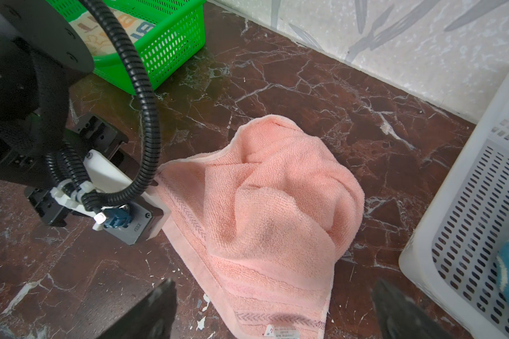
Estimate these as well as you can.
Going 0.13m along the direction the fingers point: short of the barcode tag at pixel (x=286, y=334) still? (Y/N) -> N
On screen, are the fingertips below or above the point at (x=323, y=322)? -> above
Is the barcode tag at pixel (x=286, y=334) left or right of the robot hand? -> right
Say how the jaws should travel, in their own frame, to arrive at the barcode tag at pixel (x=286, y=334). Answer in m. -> 0.02 to the right, then 0.16 down, then 0.06 forward
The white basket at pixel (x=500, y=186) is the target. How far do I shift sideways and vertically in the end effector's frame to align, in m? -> 0.35 to the right, then 0.06 down
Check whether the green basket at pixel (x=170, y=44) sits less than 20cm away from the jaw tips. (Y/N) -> N
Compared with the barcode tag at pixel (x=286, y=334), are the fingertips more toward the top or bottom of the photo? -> top
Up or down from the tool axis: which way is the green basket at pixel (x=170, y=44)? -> up
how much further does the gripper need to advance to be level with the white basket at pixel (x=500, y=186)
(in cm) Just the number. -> 19
